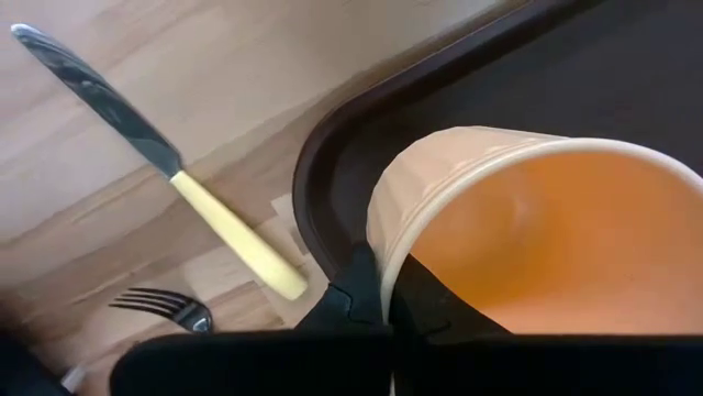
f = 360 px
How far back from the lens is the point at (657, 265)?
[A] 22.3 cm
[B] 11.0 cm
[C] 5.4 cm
[B] 11.0 cm
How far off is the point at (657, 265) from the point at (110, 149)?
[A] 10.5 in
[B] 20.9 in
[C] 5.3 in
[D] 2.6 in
[A] 10.5 in
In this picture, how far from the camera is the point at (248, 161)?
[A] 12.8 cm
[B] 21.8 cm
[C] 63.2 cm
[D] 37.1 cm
[B] 21.8 cm
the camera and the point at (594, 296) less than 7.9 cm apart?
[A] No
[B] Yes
[A] No
